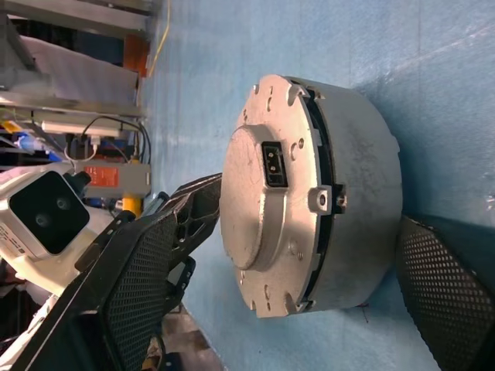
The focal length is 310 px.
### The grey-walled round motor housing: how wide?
Approximately 6.8 centimetres.

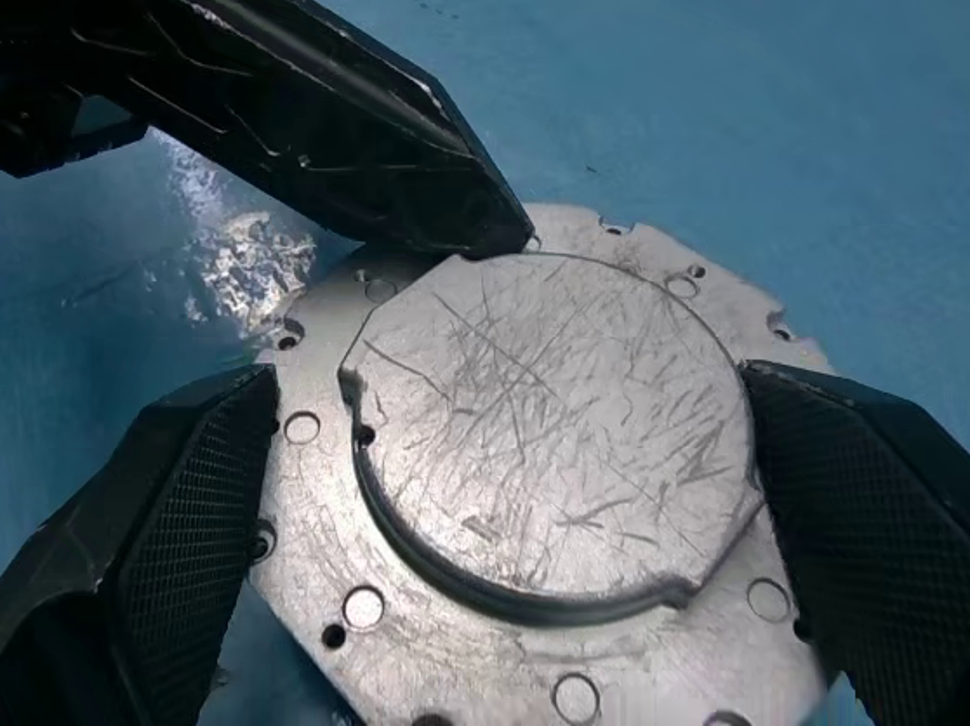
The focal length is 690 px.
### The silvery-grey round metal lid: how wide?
Approximately 5.4 centimetres.

